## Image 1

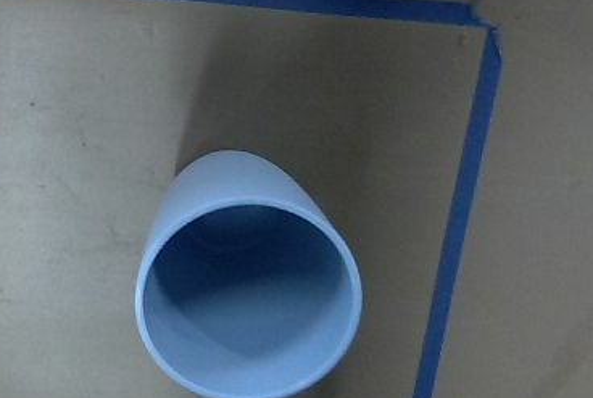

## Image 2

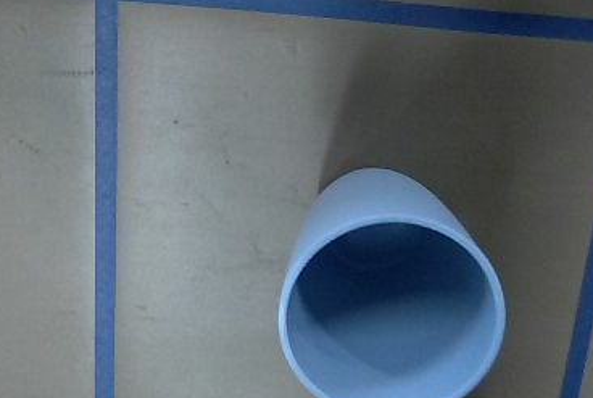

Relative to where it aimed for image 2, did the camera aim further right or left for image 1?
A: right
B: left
A
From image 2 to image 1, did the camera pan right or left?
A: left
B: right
B
